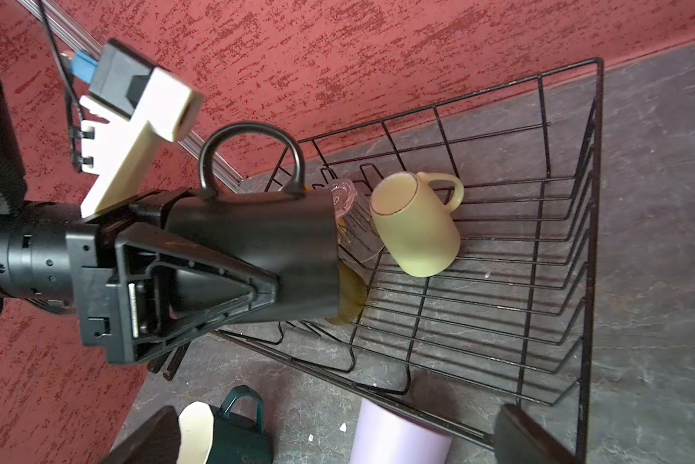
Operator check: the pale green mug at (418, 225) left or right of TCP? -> Right
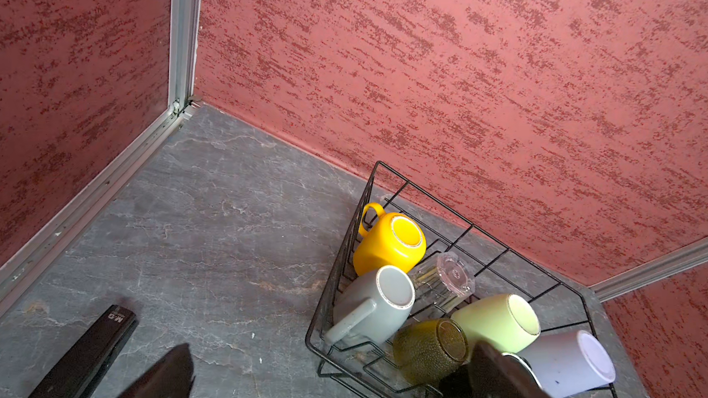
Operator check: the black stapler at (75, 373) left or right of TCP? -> Left
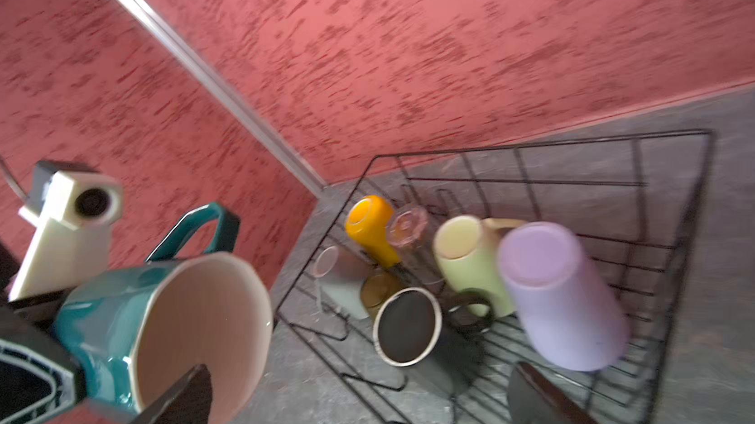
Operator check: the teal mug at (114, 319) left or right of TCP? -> Left
